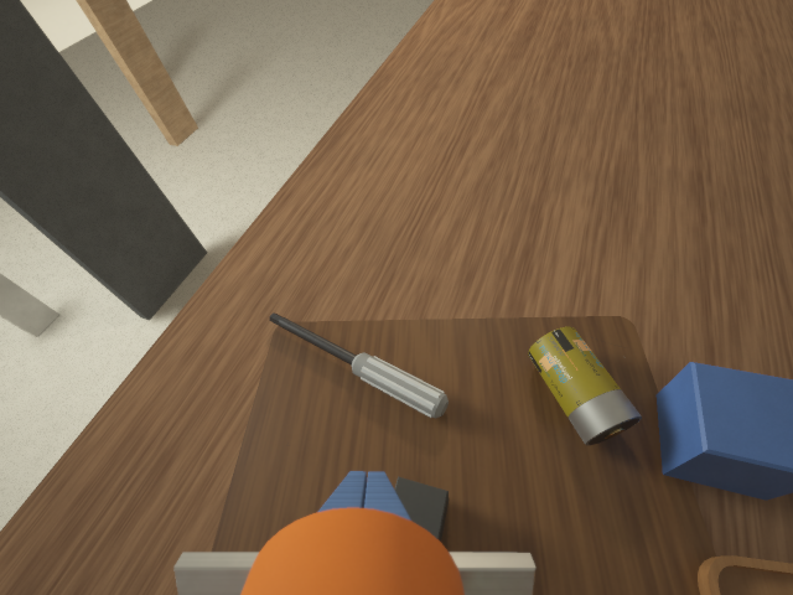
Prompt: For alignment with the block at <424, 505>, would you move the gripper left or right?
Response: Right

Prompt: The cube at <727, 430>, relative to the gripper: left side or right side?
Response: Right

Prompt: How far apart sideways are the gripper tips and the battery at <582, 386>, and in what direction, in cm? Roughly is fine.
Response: Right: 12 cm

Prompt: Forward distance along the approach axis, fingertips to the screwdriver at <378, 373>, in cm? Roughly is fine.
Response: 9 cm

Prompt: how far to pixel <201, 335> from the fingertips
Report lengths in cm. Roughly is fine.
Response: 21 cm

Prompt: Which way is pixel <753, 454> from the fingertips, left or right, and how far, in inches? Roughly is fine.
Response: Right: 7 in

